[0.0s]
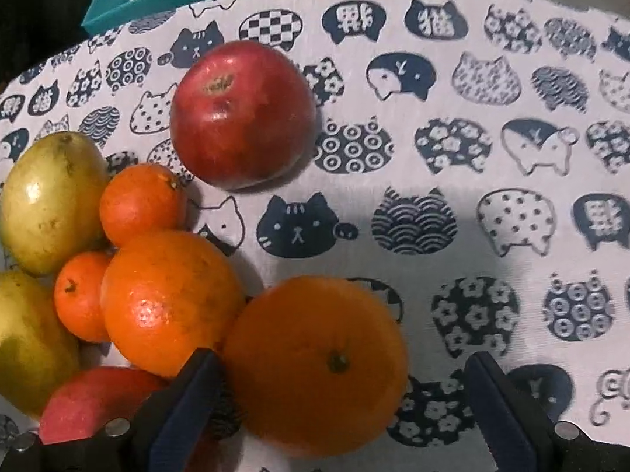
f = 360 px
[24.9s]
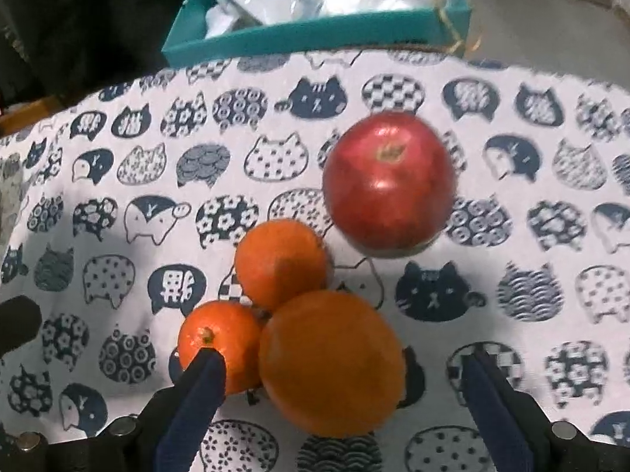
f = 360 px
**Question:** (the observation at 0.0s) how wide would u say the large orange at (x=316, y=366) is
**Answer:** From the image, the width of the large orange at (x=316, y=366) is estimated at 6.0 cm.

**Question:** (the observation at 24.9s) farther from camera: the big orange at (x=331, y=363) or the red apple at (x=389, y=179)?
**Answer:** Of the big orange at (x=331, y=363) and the red apple at (x=389, y=179), the more distant from the viewpoint is the red apple.

